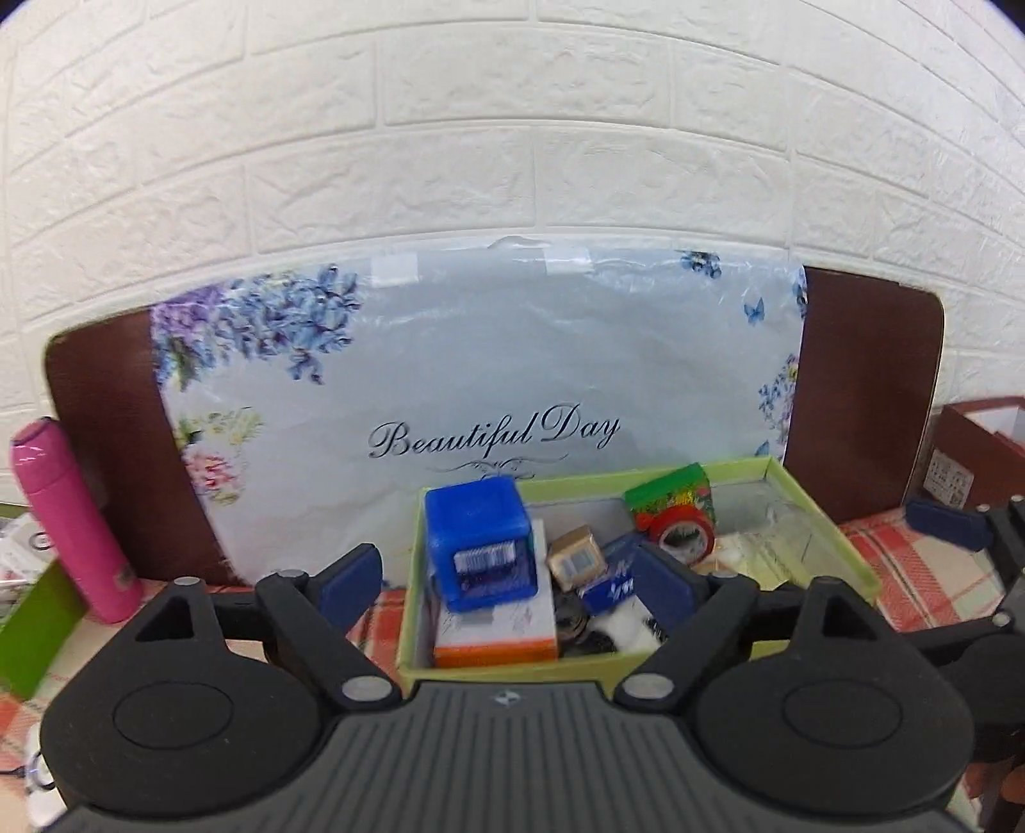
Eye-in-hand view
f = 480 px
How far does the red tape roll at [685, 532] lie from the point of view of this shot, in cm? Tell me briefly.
About 32.2cm from the camera.
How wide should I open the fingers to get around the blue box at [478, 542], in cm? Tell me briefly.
Approximately 5.4cm.
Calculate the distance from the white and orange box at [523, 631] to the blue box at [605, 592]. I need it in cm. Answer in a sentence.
I get 5.3cm.
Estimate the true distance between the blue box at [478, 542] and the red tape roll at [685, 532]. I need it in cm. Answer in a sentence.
That's roughly 16.6cm.
